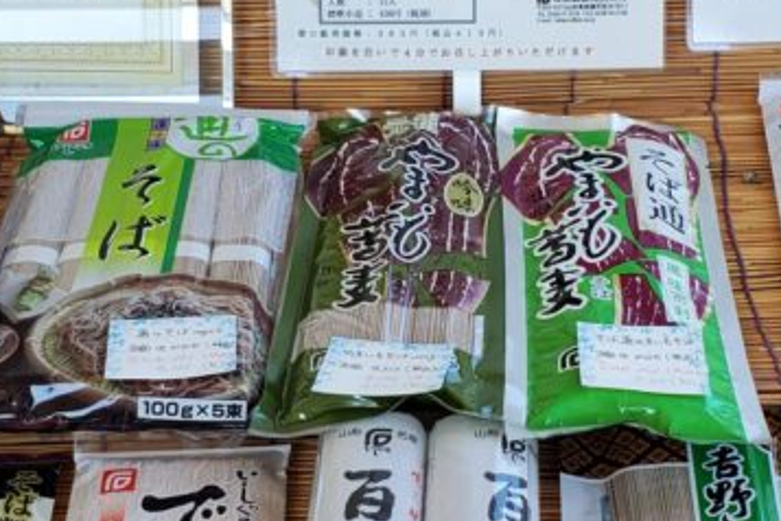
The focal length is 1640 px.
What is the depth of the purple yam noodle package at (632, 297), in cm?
76.7
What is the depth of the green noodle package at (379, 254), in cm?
76.4
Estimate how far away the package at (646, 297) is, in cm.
76.7
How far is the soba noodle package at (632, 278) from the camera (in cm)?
76.7
